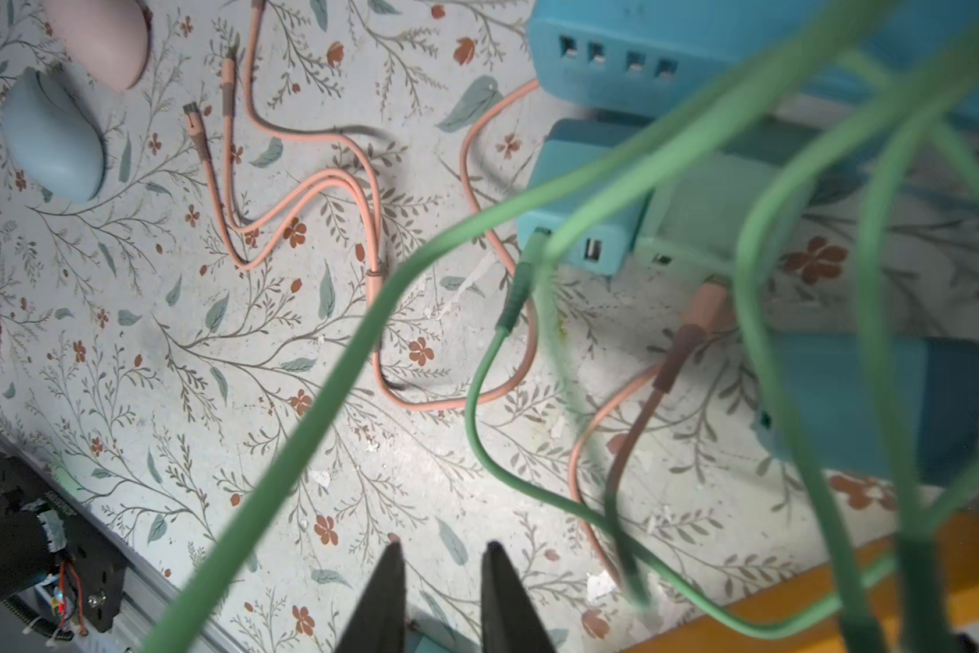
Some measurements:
Give the vertical distance between the gripper's pointing direction and the blue power strip at (625,56) in the hand-mounted camera view. I need it in inches. Answer in JSON. Use signs: + is up. -> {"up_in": 4.2}
Which way should the end effector shift to line up with the blue power strip at (625,56), left or right? Answer in JSON. -> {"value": "right"}
Please report the left/right offset of the teal charger block at (823,377) from the gripper. I need it in inches. Answer in JSON. Use signs: + is right. -> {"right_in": 4.5}
How far away along the pointing direction is the blue power strip at (625,56) from the gripper fingertips (inches)? Answer in JSON. -> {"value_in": 3.3}
How far in the gripper's pointing direction does the teal charger block at (823,377) lie beyond the fingertips (inches)? Answer in JSON. -> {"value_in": 1.6}
